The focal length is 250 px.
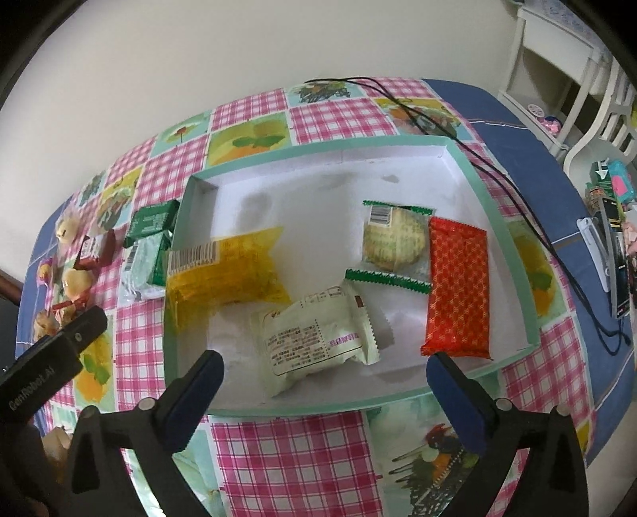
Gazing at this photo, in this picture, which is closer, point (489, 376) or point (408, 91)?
point (489, 376)

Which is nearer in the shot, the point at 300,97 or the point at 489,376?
the point at 489,376

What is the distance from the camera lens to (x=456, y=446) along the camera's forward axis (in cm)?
13.4

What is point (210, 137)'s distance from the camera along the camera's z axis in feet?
0.934

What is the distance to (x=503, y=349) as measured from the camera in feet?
0.506

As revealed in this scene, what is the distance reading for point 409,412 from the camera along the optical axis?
5.96 inches

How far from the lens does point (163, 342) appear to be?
0.155 metres

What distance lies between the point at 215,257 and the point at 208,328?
6.8 centimetres

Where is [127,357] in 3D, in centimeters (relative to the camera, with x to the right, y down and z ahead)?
(-20.3, 8.0, 18.4)

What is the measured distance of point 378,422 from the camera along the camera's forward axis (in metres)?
0.152

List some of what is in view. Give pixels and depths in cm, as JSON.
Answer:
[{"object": "yellow packet", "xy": [227, 275], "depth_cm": 15.4}, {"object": "tray", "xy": [514, 255], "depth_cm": 16.0}, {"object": "round cookie", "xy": [394, 239], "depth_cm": 17.6}, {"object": "red packet", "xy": [458, 286], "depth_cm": 16.9}, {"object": "white packet", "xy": [319, 330], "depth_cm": 16.0}]

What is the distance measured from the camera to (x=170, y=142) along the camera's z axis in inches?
11.70

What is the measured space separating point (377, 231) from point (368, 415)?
0.137 meters

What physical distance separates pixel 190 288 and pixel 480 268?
22.6 centimetres

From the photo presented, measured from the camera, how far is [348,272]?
0.176 meters

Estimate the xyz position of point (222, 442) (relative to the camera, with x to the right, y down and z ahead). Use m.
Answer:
(-0.081, 0.130, 0.153)

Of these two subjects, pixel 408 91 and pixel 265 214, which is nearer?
pixel 265 214

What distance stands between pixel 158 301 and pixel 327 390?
0.182 meters
